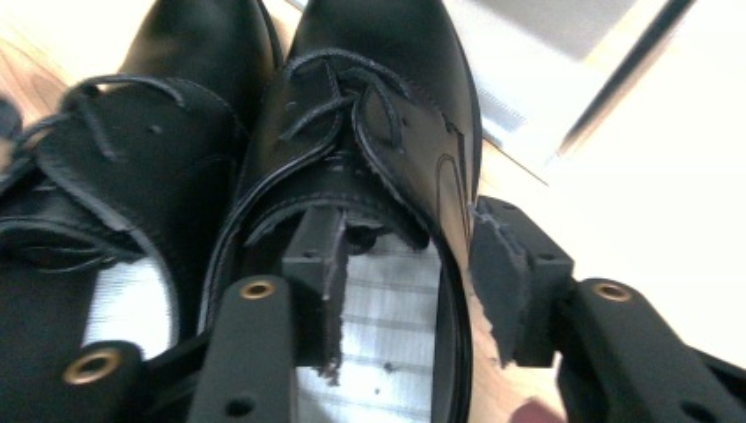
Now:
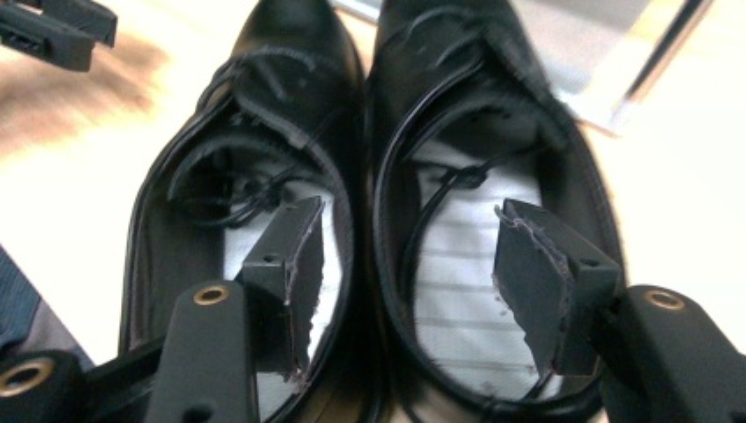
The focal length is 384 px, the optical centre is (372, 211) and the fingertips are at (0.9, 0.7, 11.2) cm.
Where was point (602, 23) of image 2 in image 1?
[556, 48]
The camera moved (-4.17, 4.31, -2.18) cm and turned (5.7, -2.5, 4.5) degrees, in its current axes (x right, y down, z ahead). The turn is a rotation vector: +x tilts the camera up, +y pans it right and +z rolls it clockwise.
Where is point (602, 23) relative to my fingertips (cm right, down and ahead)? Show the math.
In image 1: (556, 48)
Lens distortion: small
With the camera's turn undone = (556, 48) rotated by (-5.7, 2.5, -4.5) degrees = (558, 74)
Parallax in y = 74 − 23 = 51 px
Pixels from centre = 74 − 211 = -137 px
Depth = (focal length × move down − pixels from centre × move ahead) / parallax = (384 × 4.31 − (-137) × (-2.18)) / 51 = (1655.04 − 298.66) / 51 = 1356.38 / 51 = 26.6 cm
Right of the camera ≈ 16.1 cm
Down from the camera ≈ -13.2 cm
Offset = (right, down, depth) − fingertips = (16.1, -13.2, 26.6) − (0.9, 0.7, 11.2) = (15.2, -13.9, 15.4) cm
Is that point where the fingertips would close? no
